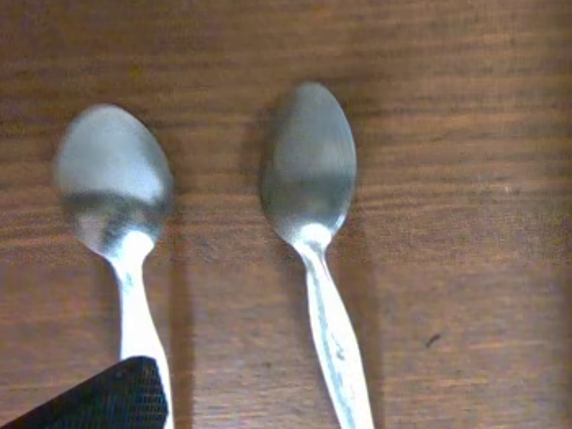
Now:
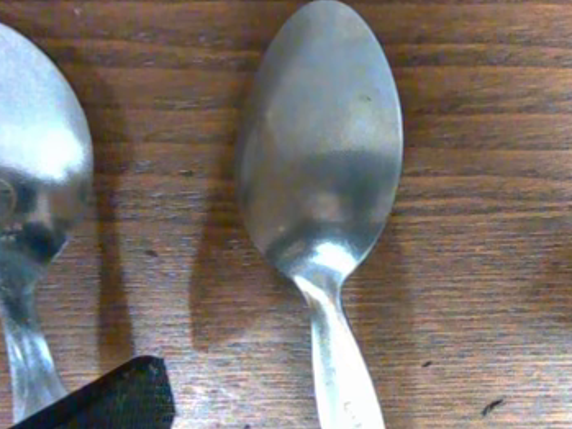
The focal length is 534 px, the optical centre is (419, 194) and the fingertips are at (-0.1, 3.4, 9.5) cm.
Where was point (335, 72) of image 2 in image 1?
[317, 125]
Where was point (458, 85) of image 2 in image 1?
[394, 128]
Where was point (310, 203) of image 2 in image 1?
[305, 202]
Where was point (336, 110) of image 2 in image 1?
[319, 146]
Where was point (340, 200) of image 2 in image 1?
[322, 199]
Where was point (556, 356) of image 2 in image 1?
[471, 302]
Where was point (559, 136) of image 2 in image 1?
[460, 156]
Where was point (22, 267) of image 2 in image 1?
[131, 249]
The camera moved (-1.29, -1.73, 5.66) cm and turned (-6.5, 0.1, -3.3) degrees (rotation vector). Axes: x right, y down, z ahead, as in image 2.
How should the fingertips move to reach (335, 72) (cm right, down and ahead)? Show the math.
In image 1: (317, 125)
Lens distortion: small
With the camera's turn undone = (317, 125) rotated by (6.5, -0.1, 3.3) degrees = (320, 56)
Shift in y = 56 - 72 = -16 px
Pixels from centre = 56 - 194 = -138 px
Depth = (focal length * move down - pixels from centre * move ahead) / shift = (534 * (-1.73) - (-138) * 5.66) / (-16) = (-923.82 - (-781.08)) / (-16) = -142.74 / (-16) = 8.9 cm
Right of the camera = (x - centre x) * depth / focal length = (335 - 419) * 8.9 / 534 = -1.4 cm
Down from the camera = (y - centre y) * depth / focal length = (72 - 194) * 8.9 / 534 = -2.0 cm
Offset = (right, down, depth) - fingertips = (-1.4, -2.0, 8.9) - (-0.1, 3.4, 9.5) = (-1.3, -5.4, -0.6) cm
Between the fingers? no
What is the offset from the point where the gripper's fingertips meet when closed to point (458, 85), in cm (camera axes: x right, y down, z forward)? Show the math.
In image 1: (394, 128)
Lens distortion: small
With the camera's turn undone = (394, 128) rotated by (6.5, -0.1, 3.3) degrees = (398, 64)
Shift in x = 398 - 458 = -60 px
Pixels from centre = 398 - 419 = -21 px
Depth = (focal length * move right - pixels from centre * move ahead) / shift = (534 * (-1.29) - (-21) * 5.66) / (-60) = (-688.86 - (-118.86)) / (-60) = -570 / (-60) = 9.5 cm
Right of the camera = (x - centre x) * depth / focal length = (458 - 419) * 9.5 / 534 = 0.7 cm
Down from the camera = (y - centre y) * depth / focal length = (85 - 194) * 9.5 / 534 = -1.9 cm
Offset = (right, down, depth) - fingertips = (0.7, -1.9, 9.5) - (-0.1, 3.4, 9.5) = (0.8, -5.3, 0.0) cm
Between the fingers? no
